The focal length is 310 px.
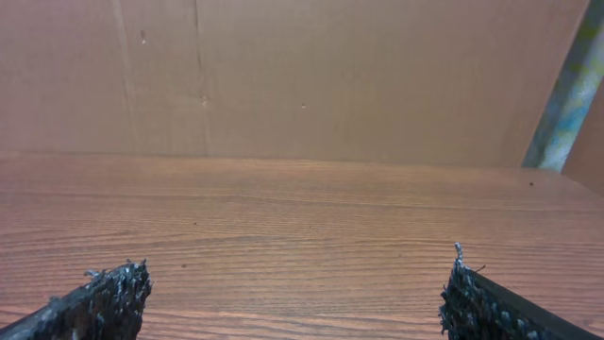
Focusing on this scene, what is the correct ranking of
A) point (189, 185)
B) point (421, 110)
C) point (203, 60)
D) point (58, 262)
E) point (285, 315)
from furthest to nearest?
1. point (421, 110)
2. point (203, 60)
3. point (189, 185)
4. point (58, 262)
5. point (285, 315)

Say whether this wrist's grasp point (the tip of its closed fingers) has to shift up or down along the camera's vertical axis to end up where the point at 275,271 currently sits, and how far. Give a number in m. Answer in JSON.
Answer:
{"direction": "down", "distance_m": 0.082}

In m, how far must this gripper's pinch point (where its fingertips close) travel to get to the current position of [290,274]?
0.265

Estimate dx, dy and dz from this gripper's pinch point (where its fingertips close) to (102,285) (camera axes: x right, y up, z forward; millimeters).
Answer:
(-48, 6, -21)

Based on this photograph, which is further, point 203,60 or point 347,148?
point 347,148

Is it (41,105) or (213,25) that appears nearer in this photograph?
(213,25)

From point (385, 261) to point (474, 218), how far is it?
18.5cm

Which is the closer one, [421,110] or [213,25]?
[213,25]

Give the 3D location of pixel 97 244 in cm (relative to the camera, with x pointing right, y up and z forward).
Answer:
(-25.2, -9.5, 38.0)

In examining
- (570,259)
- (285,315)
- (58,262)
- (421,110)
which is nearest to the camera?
(285,315)

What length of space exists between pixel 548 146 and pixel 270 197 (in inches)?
23.16

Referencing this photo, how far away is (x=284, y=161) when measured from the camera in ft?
2.044

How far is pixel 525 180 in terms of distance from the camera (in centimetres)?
58.3

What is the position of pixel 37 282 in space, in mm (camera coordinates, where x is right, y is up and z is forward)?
(-278, -121, 322)

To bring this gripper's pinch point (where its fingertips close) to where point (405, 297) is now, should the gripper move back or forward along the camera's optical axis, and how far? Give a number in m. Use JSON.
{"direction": "forward", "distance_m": 0.227}

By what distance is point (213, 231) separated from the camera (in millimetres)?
411

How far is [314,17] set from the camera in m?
0.529

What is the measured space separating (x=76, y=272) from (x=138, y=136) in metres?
0.346

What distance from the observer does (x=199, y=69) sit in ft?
1.859

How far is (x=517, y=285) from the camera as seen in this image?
340 millimetres

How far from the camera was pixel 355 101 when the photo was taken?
591 mm

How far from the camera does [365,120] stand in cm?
60.6

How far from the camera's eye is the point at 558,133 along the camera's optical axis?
617 mm

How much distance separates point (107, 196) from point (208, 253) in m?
0.228

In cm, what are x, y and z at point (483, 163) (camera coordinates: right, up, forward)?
(39.1, 1.0, 64.5)

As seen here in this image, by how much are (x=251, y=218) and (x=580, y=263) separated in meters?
0.426

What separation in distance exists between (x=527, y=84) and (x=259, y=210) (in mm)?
553
